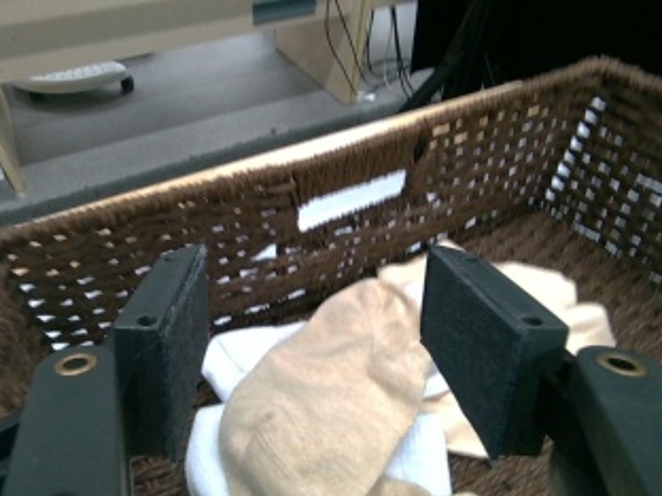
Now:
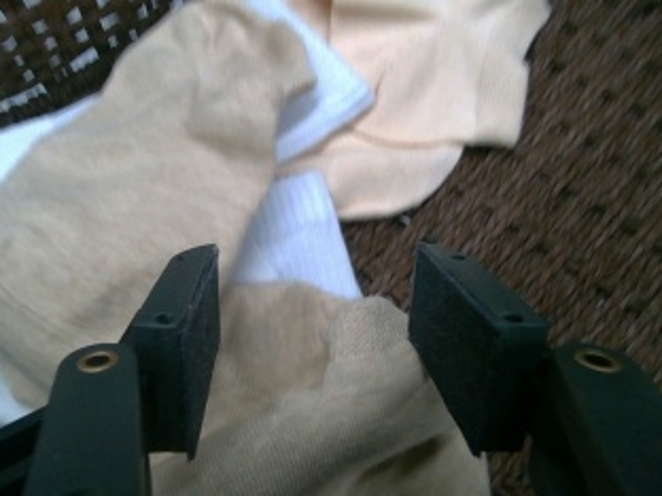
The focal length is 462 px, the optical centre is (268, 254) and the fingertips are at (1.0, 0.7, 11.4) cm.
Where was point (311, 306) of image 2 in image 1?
out of view
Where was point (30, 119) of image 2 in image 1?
[259, 326]
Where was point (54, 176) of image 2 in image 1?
[284, 376]
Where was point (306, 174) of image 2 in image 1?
[431, 415]
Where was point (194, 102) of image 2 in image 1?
[372, 353]
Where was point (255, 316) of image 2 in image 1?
out of view
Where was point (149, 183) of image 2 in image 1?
[342, 398]
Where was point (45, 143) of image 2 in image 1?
[278, 351]
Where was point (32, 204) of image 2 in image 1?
[280, 394]
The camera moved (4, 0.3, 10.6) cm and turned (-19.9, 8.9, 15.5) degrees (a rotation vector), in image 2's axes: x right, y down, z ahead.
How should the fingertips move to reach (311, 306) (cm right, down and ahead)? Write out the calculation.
Match in image 1: out of view, so can't triangulate
Depth by eye ~ 12.7 cm
Right of the camera = (x - centre x) * depth / focal length = (311 - 268) * 12.7 / 462 = 1.2 cm
Down from the camera = (y - centre y) * depth / focal length = (306 - 254) * 12.7 / 462 = 1.4 cm
From the fingertips = (right, down, depth) - fingertips = (1.2, 1.4, 12.7) - (1.0, 0.7, 11.4) = (0.2, 0.7, 1.3) cm
Between the fingers? maybe
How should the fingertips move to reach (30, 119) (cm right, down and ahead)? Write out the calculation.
Match in image 1: (259, 326)
Lens distortion: small
Without the rotation = (259, 326) rotated by (19.9, -8.9, -15.5) degrees = (184, 175)
Shift in x = 184 - 30 = 154 px
Pixels from centre = 184 - 268 = -84 px
Depth = (focal length * move right - pixels from centre * move ahead) / shift = (462 * 4 - (-84) * 10.6) / 154 = (1848 - (-890.4)) / 154 = 2738.4 / 154 = 17.8 cm
Right of the camera = (x - centre x) * depth / focal length = (30 - 268) * 17.8 / 462 = -9.2 cm
Down from the camera = (y - centre y) * depth / focal length = (119 - 254) * 17.8 / 462 = -5.2 cm
From the fingertips = (right, down, depth) - fingertips = (-9.2, -5.2, 17.8) - (1.0, 0.7, 11.4) = (-10.2, -5.9, 6.4) cm
Between the fingers? no
